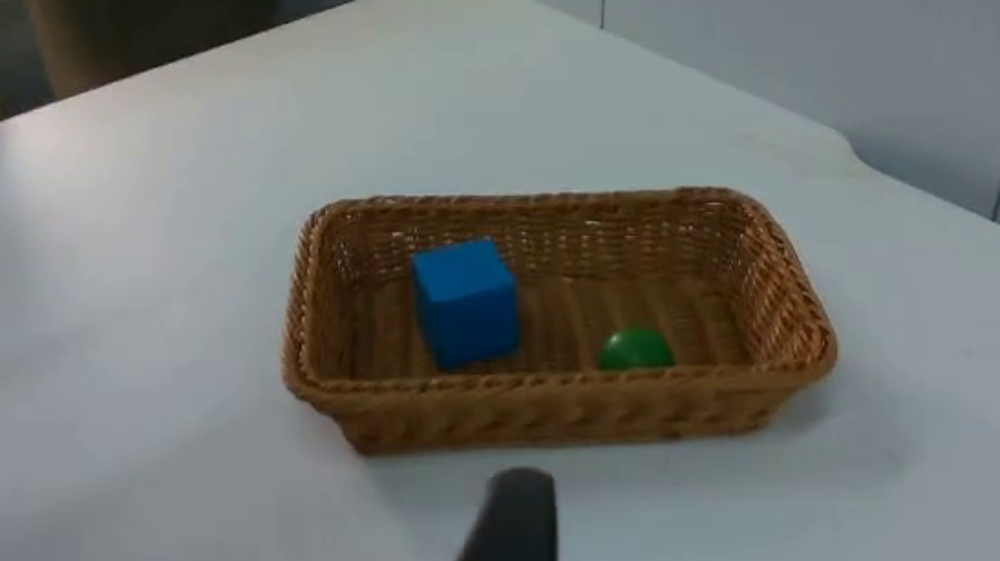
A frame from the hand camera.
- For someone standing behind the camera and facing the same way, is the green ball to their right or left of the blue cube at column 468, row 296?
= right
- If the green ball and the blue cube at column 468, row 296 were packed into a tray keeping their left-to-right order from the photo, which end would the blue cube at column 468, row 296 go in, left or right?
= left
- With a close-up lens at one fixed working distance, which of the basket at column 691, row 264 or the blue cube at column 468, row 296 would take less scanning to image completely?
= the blue cube
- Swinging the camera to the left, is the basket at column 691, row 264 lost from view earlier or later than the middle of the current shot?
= earlier
